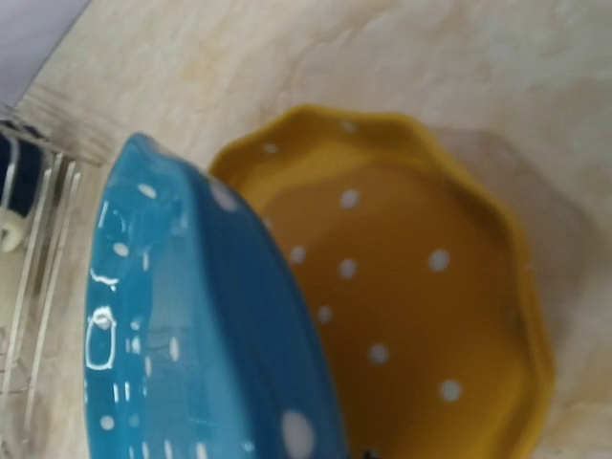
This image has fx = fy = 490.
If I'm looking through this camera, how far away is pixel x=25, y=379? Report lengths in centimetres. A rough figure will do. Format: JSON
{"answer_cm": 45}

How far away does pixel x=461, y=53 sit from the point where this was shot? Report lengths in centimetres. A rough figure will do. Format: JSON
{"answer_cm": 19}

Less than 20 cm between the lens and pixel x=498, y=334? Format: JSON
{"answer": true}

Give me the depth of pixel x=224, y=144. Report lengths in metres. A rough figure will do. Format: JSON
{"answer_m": 0.28}

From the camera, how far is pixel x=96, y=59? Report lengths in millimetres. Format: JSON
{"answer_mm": 393}

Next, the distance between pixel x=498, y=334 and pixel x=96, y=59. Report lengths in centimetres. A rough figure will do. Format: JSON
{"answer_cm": 39}

